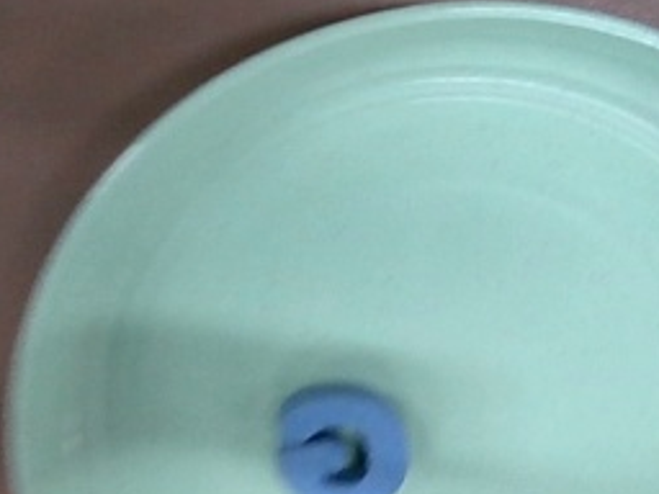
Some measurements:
The direct distance between the blue round letter @ x=338, y=446 and the spot at x=387, y=91 works out to 8.3 cm.
Looking through the camera, the blue round letter @ x=338, y=446 is about 23.5 cm away.
The spot at x=539, y=81 sits 21.3 cm from the camera.
The camera depth at the spot at x=325, y=371 is 23.5 cm.
The distance from the camera to the spot at x=60, y=122 comes out to 22.2 cm.
The camera sees the spot at x=202, y=240 at a depth of 22.5 cm.
The camera depth at the spot at x=16, y=256 is 23.0 cm.
